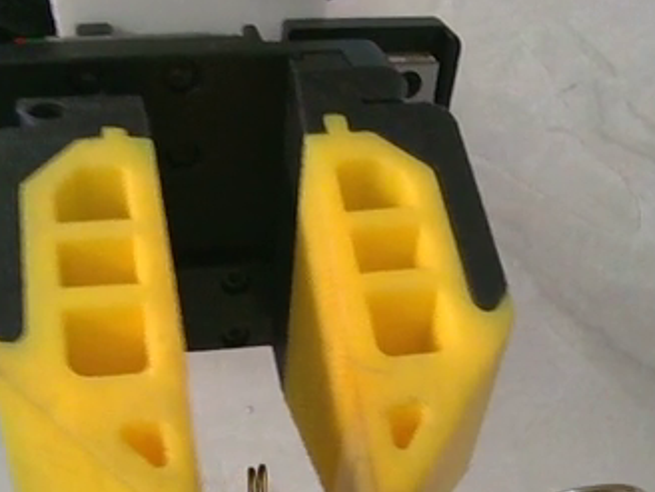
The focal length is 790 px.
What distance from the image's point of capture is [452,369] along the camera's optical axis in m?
0.105

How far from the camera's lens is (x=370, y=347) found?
10.5 centimetres

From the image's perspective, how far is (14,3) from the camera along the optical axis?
0.190 meters

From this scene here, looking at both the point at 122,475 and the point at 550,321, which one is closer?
the point at 122,475

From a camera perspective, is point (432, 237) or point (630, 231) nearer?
point (432, 237)

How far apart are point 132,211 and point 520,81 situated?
1.644ft

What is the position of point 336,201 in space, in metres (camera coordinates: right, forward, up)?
(0.001, 0.117, 0.006)

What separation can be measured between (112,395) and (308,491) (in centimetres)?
32.1

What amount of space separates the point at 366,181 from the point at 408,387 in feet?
0.117

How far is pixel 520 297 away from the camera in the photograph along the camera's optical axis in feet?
1.483

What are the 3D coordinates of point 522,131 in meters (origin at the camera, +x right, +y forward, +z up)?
(0.127, 0.540, 0.075)

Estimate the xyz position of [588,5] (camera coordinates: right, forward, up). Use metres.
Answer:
(0.191, 0.612, 0.177)

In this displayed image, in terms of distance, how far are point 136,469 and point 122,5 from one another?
3.43 inches

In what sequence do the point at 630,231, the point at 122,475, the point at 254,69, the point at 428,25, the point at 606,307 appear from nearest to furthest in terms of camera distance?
the point at 122,475 → the point at 254,69 → the point at 428,25 → the point at 606,307 → the point at 630,231

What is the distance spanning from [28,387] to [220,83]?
0.066 metres

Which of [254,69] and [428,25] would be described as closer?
[254,69]

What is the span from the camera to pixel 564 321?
43.6 cm

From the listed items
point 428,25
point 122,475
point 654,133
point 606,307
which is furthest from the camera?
point 654,133

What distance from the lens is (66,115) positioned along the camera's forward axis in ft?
0.400

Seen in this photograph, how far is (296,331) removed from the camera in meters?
0.129

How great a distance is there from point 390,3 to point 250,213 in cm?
56.3

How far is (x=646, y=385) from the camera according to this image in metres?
0.400

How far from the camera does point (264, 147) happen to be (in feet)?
0.479
